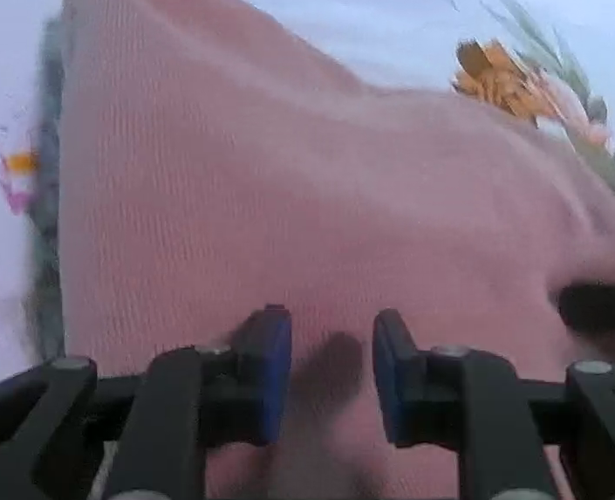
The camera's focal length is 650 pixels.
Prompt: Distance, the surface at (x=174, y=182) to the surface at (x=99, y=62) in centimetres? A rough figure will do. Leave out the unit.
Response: 5

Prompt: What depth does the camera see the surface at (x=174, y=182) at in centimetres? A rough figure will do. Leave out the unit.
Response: 17

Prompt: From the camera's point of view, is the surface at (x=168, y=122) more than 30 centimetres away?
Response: no

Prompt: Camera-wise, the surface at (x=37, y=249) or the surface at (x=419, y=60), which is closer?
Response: surface at (x=37, y=249)

